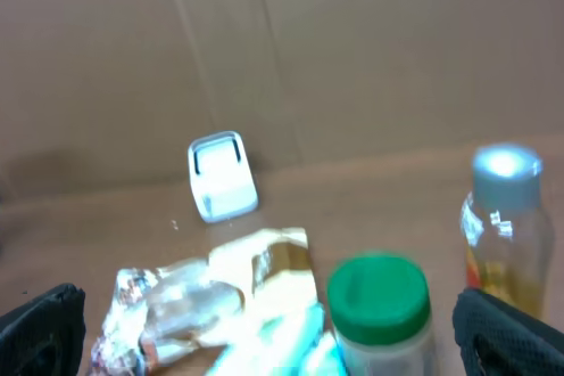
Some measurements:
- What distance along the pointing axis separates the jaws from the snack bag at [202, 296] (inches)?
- 7.9 inches
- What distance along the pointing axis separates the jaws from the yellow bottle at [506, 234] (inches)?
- 3.6 inches
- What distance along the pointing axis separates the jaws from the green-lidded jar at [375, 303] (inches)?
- 4.1 inches
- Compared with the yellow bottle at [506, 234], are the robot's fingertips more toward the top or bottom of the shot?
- bottom
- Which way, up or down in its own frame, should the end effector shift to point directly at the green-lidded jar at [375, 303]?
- down
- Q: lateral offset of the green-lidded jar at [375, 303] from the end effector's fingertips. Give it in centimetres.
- right: 6.0 centimetres
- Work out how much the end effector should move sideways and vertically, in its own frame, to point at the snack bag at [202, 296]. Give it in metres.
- left: 0.075 metres and down: 0.190 metres
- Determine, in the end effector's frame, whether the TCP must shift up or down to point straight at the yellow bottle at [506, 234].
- down
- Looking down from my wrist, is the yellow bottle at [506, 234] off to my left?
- no
